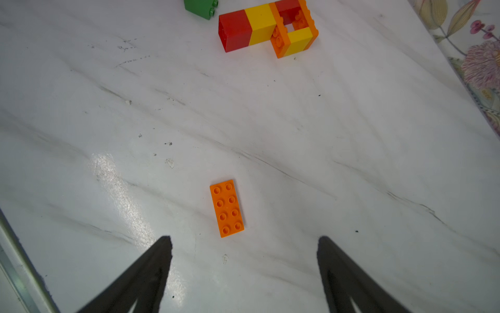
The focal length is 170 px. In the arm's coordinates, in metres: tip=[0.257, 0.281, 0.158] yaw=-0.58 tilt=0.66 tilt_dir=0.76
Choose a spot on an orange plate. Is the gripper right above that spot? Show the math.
Orange plate: at (226, 204)
Going straight down, the gripper lands at: (226, 210)
Offset right in the image ≈ 0.001 m
Offset up in the image ≈ 0.006 m
Image right, in the arm's axes = (cos(yaw), sin(yaw)) = (cos(-0.58), sin(-0.58)) = (0.836, -0.548)
Image up, in the arm's axes = (-sin(yaw), cos(yaw)) = (0.548, 0.836)
Move = offset right × image right + offset up × image up = 0.001 × (0.836, -0.548) + 0.006 × (0.548, 0.836) = (0.004, 0.004) m
Goal = tip + move = (0.257, 0.281) + (0.004, 0.004) = (0.261, 0.285) m
Distance to move = √(0.004² + 0.004²) = 0.006 m
Lined up (within 0.02 m)? 0.006 < 0.02, so yes
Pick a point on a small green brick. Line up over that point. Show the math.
Small green brick: at (200, 10)
Going straight down, the gripper lands at: (226, 210)
Offset right in the image ≈ -0.045 m
Offset up in the image ≈ 0.264 m
Image right, in the arm's axes = (cos(yaw), sin(yaw)) = (cos(-0.58), sin(-0.58)) = (0.836, -0.548)
Image up, in the arm's axes = (-sin(yaw), cos(yaw)) = (0.548, 0.836)
Move = offset right × image right + offset up × image up = -0.045 × (0.836, -0.548) + 0.264 × (0.548, 0.836) = (0.107, 0.245) m
Goal = tip + move = (0.257, 0.281) + (0.107, 0.245) = (0.364, 0.526) m
Distance to move = √(0.107² + 0.245²) = 0.267 m
Lined up to begin with (within 0.02 m)? 0.267 ≥ 0.02, so no
